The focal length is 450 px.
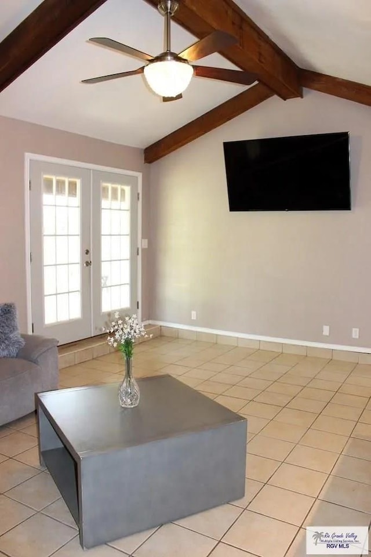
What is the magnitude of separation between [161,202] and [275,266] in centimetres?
177

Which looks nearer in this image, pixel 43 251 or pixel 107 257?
pixel 43 251

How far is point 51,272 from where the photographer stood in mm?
4750

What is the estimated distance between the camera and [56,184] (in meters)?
4.72

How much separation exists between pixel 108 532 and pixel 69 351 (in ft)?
9.41

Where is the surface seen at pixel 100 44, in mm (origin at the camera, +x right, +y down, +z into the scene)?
(-473, -1300, 2516)

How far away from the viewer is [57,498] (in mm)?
2449

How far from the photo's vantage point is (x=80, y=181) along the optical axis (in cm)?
498

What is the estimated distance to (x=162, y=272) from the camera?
6090 millimetres

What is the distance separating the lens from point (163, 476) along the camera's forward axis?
2174mm

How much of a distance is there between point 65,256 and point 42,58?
2.02 meters

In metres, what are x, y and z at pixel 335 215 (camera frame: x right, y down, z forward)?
(1.62, -0.68, 4.87)

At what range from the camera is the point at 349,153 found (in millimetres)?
4668

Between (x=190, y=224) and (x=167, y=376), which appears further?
(x=190, y=224)

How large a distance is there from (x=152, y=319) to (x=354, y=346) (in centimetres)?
266

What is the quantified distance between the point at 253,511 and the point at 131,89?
3.73 meters

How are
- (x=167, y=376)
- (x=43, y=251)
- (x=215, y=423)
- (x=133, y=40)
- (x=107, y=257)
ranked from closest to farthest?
1. (x=215, y=423)
2. (x=167, y=376)
3. (x=133, y=40)
4. (x=43, y=251)
5. (x=107, y=257)

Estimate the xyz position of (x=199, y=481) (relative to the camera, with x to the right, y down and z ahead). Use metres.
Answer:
(0.07, 1.02, 2.28)

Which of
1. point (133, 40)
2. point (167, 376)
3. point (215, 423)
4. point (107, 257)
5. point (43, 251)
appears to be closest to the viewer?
point (215, 423)

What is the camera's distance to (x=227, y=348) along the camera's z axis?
550 centimetres

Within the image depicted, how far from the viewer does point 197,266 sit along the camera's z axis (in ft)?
19.0

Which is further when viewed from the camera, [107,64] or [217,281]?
[217,281]

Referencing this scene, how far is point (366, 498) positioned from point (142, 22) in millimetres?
3536
